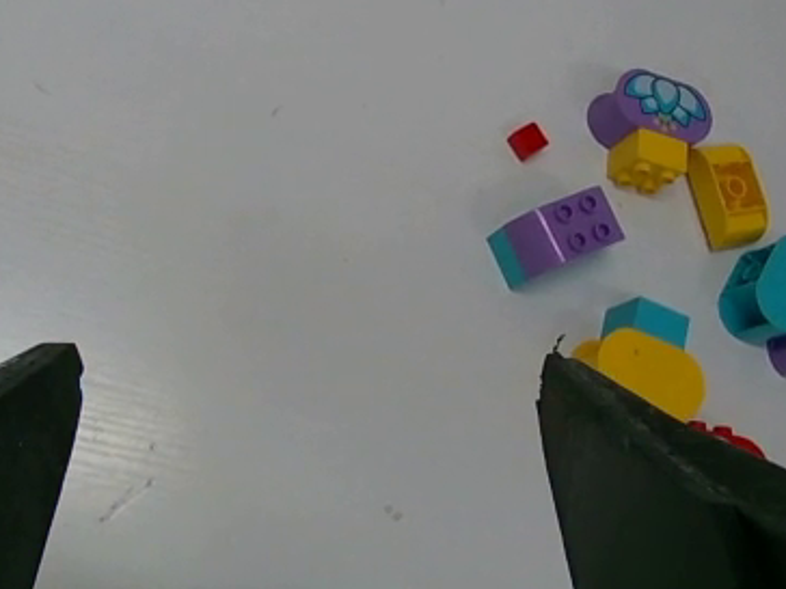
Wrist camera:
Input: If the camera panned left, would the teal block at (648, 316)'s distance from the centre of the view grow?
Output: yes
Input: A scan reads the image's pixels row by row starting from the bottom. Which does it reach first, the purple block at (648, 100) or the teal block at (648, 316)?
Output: the teal block
